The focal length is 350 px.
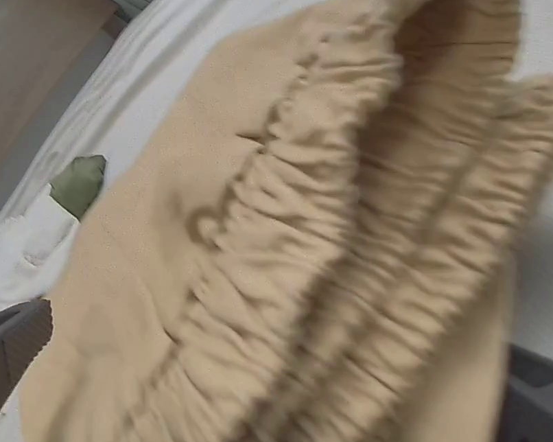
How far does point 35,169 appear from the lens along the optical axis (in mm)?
693

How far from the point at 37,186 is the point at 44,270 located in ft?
1.319

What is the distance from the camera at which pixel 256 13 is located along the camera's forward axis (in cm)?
27.9

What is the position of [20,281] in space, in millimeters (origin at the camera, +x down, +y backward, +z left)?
(69, -290, 236)

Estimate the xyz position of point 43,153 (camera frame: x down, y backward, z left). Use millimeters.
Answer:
(-142, -743, 566)

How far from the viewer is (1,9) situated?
2.420ft

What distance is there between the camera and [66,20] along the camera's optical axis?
891 mm

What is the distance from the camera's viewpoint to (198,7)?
47.3 centimetres

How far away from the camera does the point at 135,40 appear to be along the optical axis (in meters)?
0.735

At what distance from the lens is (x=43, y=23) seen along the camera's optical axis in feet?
2.749

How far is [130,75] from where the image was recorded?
0.519 metres

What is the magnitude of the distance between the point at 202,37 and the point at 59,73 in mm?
809

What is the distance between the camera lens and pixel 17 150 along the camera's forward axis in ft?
2.640

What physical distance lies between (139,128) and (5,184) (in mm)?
720

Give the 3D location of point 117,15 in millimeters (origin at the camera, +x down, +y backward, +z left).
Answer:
(-725, -1051, 566)

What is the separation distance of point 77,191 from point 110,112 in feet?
0.589
